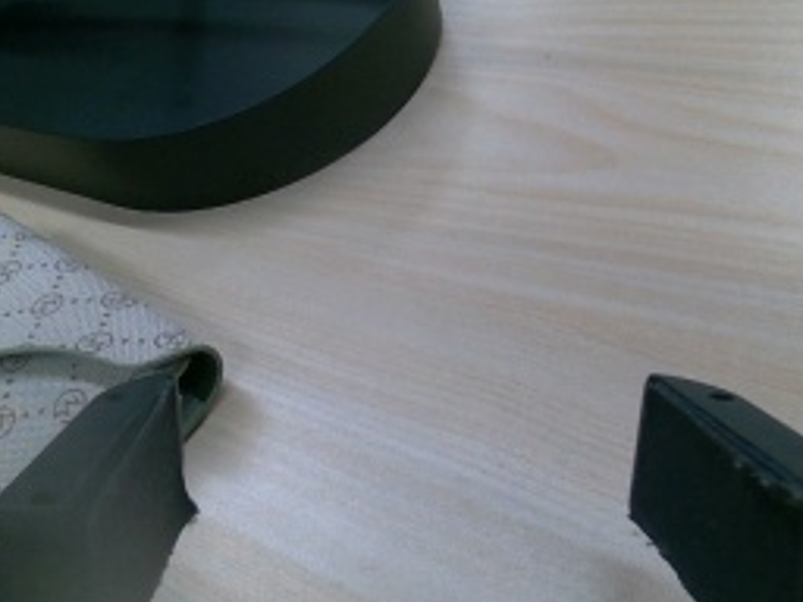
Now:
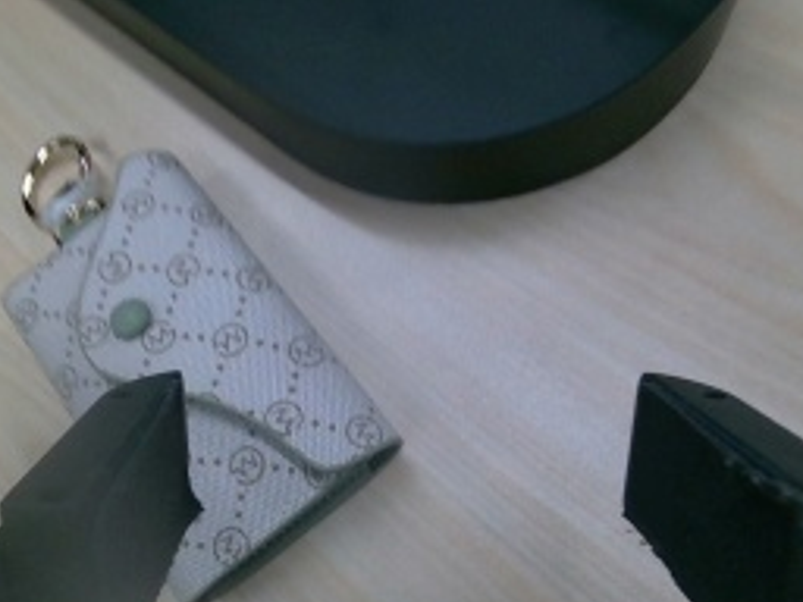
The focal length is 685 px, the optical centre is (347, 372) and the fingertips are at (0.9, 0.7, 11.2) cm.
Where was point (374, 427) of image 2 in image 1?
[183, 338]
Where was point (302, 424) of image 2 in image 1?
[112, 343]
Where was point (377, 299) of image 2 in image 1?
[197, 277]
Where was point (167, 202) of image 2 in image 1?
out of view
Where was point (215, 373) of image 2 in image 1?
[31, 329]
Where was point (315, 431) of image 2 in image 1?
[123, 344]
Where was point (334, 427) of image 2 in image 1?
[142, 341]
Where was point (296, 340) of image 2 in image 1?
[109, 294]
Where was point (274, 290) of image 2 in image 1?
[91, 270]
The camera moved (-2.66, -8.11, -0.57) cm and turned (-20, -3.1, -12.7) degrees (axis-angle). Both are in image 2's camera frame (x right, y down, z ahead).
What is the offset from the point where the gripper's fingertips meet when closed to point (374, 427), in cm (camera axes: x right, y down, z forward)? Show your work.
Match in image 1: (183, 338)
Lens distortion: small
Without the rotation = (183, 338) rotated by (20, 3.1, 12.7) degrees = (249, 52)
Disparity in y = 52 - 427 = -375 px
Pixels from centre = 52 - 372 = -320 px
Depth = (focal length * move down - pixels from centre * move ahead) / disparity = (685 * (-8.11) - (-320) * (-0.57)) / (-375) = (-5555.35 - 182.4) / (-375) = -5737.75 / (-375) = 15.3 cm
Right of the camera = (x - centre x) * depth / focal length = (374 - 347) * 15.3 / 685 = 0.6 cm
Down from the camera = (y - centre y) * depth / focal length = (427 - 372) * 15.3 / 685 = 1.2 cm
Offset = (right, down, depth) - fingertips = (0.6, 1.2, 15.3) - (0.9, 0.7, 11.2) = (-0.3, 0.5, 4.1) cm
If I closed now, would that point be between the fingertips? no
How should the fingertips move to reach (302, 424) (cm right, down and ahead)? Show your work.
Match in image 1: (112, 343)
Lens distortion: small
Without the rotation = (112, 343) rotated by (20, 3.1, 12.7) degrees = (174, 41)
Disparity in y = 41 - 424 = -383 px
Pixels from centre = 41 - 372 = -331 px
Depth = (focal length * move down - pixels from centre * move ahead) / disparity = (685 * (-8.11) - (-331) * (-0.57)) / (-383) = (-5555.35 - 188.67) / (-383) = -5744.02 / (-383) = 15.0 cm
Right of the camera = (x - centre x) * depth / focal length = (302 - 347) * 15.0 / 685 = -1.0 cm
Down from the camera = (y - centre y) * depth / focal length = (424 - 372) * 15.0 / 685 = 1.1 cm
Offset = (right, down, depth) - fingertips = (-1.0, 1.1, 15.0) - (0.9, 0.7, 11.2) = (-1.9, 0.4, 3.8) cm
If I closed now, would that point be between the fingertips? no
